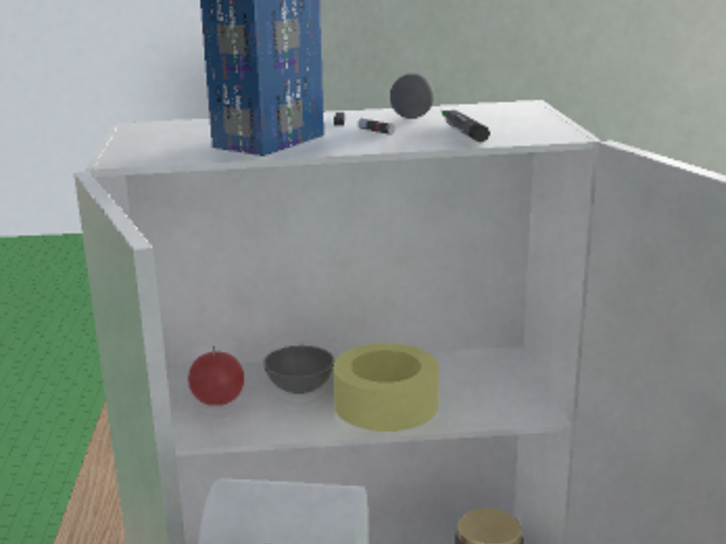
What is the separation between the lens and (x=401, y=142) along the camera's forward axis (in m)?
0.912

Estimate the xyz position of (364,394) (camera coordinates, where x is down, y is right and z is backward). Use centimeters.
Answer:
(12.8, 0.1, -98.5)

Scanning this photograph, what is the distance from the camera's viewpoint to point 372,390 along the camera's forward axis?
0.980 metres

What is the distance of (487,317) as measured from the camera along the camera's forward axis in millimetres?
1161

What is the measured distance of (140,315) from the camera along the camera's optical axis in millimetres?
667

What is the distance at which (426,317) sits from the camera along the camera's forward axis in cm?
115.2

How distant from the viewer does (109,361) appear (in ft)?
2.798

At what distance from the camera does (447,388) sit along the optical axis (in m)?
1.082

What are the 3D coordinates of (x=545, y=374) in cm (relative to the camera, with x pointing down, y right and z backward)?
(11.7, 20.6, -109.1)

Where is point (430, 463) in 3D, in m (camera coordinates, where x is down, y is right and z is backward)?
(0.249, 0.087, -1.229)

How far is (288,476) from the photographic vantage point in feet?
3.979

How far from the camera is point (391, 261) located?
1.121 m
